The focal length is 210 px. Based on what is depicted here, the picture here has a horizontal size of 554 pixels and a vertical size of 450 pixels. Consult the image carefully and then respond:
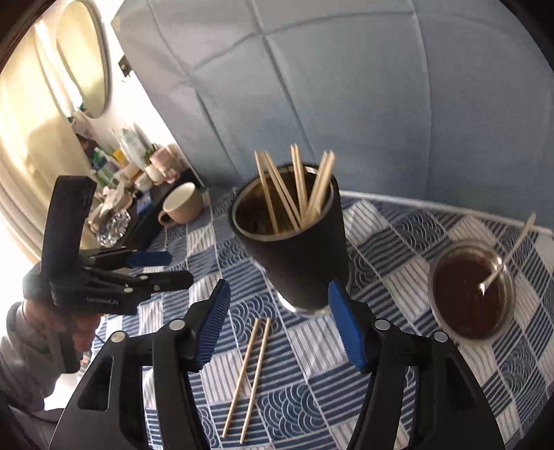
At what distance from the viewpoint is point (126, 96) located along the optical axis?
16.55 inches

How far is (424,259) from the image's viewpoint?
0.25 meters

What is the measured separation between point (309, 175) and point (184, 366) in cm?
19.6

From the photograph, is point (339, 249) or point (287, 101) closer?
point (339, 249)

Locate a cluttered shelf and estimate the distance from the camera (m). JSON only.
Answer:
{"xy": [128, 163], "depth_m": 0.634}

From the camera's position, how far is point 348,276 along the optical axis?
0.886 ft

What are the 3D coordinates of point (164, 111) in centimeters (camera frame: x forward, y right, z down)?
(42.1, -28.2, -29.8)

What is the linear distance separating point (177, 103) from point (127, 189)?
43.1 centimetres

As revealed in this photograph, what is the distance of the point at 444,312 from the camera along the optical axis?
0.18 m

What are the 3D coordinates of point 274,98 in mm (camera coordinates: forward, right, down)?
(289, -4, -206)

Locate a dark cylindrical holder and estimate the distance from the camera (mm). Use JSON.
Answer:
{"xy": [298, 256], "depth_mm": 175}

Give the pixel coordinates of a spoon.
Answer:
(500, 268)

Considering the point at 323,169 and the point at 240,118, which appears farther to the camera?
the point at 240,118

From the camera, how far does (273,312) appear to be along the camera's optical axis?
0.940 feet

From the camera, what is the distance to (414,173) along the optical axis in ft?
0.90

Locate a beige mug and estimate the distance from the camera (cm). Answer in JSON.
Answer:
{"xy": [182, 208], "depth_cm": 45.7}

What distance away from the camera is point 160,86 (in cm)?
35.2

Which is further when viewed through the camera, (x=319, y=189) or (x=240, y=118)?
(x=240, y=118)

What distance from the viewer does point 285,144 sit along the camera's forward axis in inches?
14.06

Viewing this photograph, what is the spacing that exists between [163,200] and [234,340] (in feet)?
1.40

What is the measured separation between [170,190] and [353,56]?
539mm
